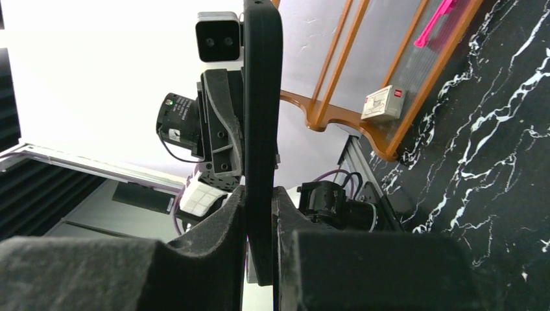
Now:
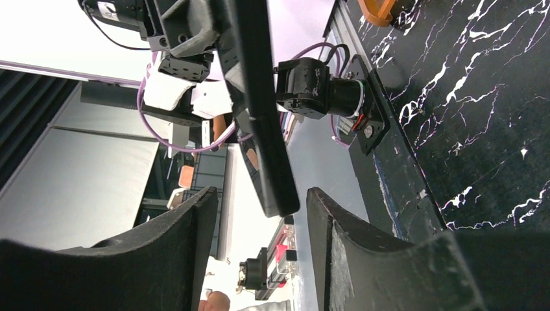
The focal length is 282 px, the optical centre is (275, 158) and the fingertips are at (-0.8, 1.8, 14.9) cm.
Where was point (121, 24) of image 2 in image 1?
[181, 144]
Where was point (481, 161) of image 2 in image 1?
[490, 283]
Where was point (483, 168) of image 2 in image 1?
[493, 290]
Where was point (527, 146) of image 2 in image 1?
[526, 270]
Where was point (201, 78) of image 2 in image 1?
[231, 188]
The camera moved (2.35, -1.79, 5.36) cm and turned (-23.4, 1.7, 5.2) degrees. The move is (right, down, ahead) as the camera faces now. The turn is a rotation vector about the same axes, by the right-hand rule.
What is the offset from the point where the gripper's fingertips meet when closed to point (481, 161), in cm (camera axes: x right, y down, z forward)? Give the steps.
Match in image 1: (490, 283)
Lens distortion: small, but the parallax is too slight for a reliable depth
Depth by eye ≈ 24.7 cm
Right of the camera ≈ 18.3 cm
Down from the camera ≈ 0.3 cm
From the fingertips = (right, down, depth) - fingertips = (18.3, 0.3, 24.7) - (-0.8, 1.8, 14.9) = (19.1, -1.5, 9.8) cm
Would the fingertips close on that exact spot? no
